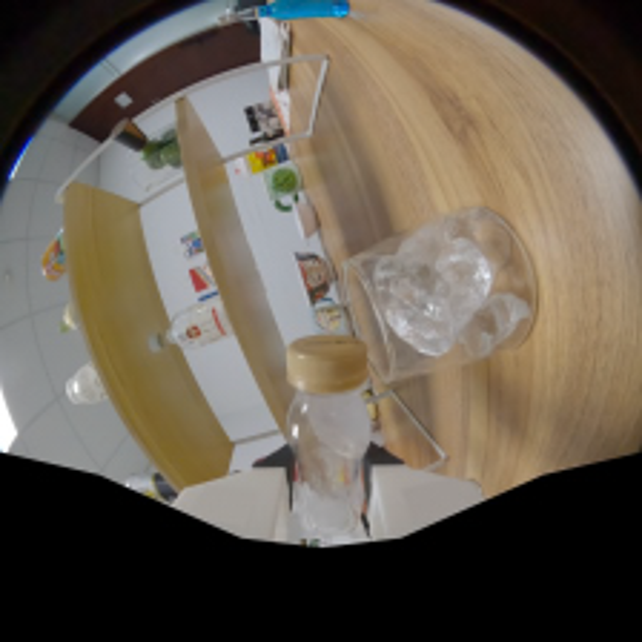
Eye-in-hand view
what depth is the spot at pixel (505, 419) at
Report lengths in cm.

Roughly 12.7 cm.

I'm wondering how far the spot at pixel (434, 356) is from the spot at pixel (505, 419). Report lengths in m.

0.098 m or so.

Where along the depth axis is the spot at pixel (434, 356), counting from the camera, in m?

The spot at pixel (434, 356) sits about 0.100 m away.

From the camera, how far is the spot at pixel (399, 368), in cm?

It's 10.4 cm away.

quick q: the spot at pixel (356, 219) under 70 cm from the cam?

yes

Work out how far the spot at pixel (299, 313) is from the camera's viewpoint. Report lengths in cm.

Around 206.5 cm.

